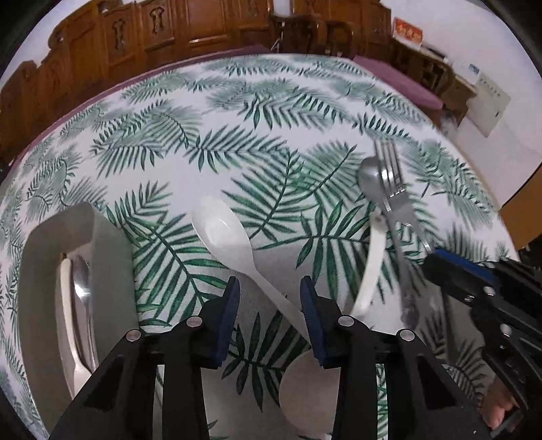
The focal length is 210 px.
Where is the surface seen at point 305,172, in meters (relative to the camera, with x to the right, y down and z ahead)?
(0.033, -0.056, 0.193)

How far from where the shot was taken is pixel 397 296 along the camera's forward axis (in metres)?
0.138

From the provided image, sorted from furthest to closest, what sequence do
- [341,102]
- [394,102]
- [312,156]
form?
[394,102]
[341,102]
[312,156]

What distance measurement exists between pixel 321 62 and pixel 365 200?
1.484ft

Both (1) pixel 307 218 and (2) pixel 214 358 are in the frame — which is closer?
(2) pixel 214 358

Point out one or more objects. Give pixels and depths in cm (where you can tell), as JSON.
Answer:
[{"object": "grey utensil tray", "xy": [112, 264], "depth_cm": 11.1}, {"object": "metal spoon", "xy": [81, 281]}, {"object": "white plastic spoon", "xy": [225, 230], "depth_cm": 15.5}]

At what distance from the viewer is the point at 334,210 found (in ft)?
0.569

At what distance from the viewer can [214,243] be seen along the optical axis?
0.497 feet

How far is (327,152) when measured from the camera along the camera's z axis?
0.682ft

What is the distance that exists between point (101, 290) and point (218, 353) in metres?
0.086

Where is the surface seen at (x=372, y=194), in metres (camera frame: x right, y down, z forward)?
(0.094, -0.033, 0.175)

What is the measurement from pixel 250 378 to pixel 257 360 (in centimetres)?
1.4

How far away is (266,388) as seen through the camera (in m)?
0.108

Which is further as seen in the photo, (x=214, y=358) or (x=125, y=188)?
(x=125, y=188)

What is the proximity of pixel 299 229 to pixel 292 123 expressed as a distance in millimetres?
148

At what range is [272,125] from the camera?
0.227 meters

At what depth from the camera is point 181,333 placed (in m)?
0.070

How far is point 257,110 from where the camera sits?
24.6 centimetres
